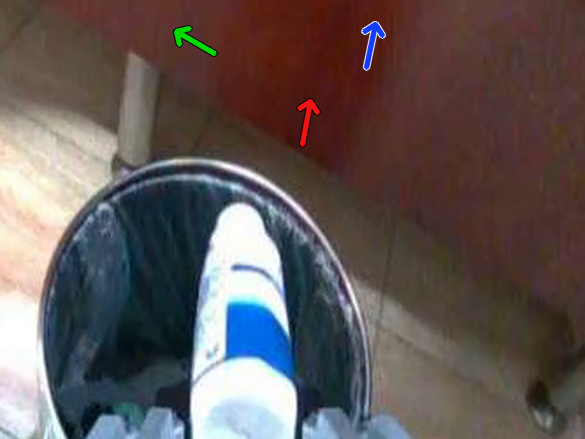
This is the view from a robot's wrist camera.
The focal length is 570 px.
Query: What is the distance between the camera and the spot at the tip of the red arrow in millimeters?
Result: Roughly 542 mm.
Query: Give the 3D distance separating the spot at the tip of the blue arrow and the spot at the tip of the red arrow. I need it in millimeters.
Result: That's roughly 83 mm.
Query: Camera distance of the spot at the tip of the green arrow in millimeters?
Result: It's about 536 mm away.
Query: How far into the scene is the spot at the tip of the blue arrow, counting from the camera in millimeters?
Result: 491 mm or so.
